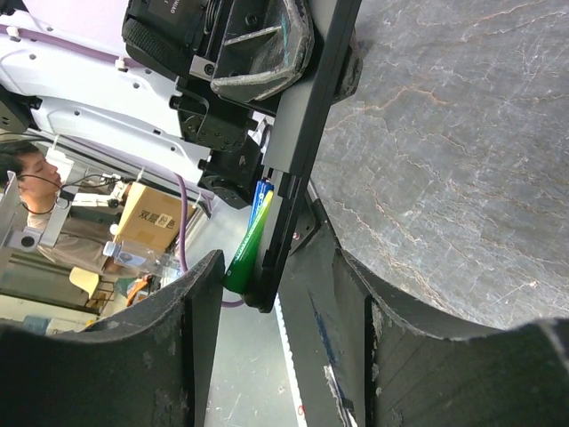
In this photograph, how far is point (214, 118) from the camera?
312 millimetres

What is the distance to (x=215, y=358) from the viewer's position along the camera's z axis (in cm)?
54.7

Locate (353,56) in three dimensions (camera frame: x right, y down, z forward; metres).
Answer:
(0.025, -0.055, 0.122)

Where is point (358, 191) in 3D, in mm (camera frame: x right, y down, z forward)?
(89, -26, 410)

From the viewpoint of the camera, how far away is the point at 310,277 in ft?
1.385

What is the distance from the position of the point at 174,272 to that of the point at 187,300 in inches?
31.42

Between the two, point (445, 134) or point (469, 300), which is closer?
point (469, 300)

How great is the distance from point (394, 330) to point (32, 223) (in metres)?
0.885

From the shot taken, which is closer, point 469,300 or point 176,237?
point 469,300

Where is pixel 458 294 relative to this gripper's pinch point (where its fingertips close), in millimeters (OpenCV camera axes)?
(137, 44, 115)

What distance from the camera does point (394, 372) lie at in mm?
70

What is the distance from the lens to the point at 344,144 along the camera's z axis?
1.552 ft

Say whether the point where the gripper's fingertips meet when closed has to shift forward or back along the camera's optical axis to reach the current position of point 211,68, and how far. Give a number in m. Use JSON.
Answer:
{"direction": "forward", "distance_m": 0.041}

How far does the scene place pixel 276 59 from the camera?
0.136 m

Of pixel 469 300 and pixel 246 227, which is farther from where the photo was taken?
pixel 246 227

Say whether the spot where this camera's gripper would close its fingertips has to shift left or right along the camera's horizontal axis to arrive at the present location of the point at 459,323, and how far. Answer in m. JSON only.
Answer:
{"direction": "right", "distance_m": 0.040}

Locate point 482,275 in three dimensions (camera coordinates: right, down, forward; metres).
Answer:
(0.148, 0.045, 0.255)

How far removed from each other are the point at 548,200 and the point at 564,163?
28 millimetres

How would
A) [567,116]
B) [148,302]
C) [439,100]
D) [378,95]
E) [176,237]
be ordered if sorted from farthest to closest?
[176,237], [378,95], [439,100], [567,116], [148,302]

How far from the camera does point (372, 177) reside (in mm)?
400

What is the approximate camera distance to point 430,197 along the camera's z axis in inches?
12.61

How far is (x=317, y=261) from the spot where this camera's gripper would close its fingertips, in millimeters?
280

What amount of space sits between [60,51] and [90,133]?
0.347ft

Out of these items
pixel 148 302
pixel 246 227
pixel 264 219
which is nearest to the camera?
pixel 148 302

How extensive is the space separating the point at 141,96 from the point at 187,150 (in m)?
0.105

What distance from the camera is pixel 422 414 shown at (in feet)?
0.208

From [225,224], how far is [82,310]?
650.2 centimetres
